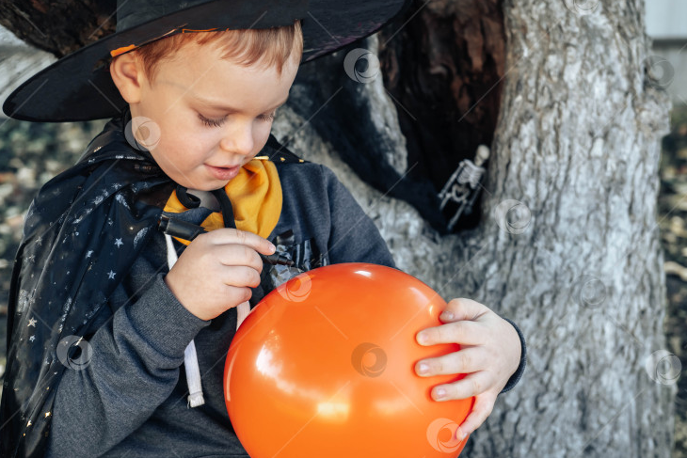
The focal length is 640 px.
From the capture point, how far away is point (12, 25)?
199 centimetres

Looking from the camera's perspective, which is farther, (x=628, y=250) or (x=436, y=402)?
(x=628, y=250)

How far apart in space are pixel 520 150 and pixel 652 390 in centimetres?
103

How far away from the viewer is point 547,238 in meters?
2.15

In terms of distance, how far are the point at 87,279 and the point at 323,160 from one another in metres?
0.99

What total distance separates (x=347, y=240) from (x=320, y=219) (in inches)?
4.7

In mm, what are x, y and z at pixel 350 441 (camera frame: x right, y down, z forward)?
(14, 409, 1225)

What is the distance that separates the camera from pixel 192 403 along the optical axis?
1535mm

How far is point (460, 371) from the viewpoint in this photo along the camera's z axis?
1324 millimetres

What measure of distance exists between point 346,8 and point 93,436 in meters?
1.20

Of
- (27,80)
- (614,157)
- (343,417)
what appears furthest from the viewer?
(614,157)

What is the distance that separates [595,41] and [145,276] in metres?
1.63

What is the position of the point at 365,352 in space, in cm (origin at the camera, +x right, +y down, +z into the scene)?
(4, 24, 123)

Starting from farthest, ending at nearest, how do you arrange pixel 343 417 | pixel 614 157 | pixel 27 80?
pixel 614 157 → pixel 27 80 → pixel 343 417

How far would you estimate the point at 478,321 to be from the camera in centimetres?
146

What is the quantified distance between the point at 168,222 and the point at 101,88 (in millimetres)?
456

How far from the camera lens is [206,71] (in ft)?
4.44

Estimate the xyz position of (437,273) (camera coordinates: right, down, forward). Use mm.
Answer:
(333, 157, 2264)

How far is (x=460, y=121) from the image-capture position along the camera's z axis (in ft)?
8.07

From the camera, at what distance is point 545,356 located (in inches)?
85.8

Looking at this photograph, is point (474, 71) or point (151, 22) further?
point (474, 71)

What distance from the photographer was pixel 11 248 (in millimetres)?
3805

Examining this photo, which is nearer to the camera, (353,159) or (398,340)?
(398,340)
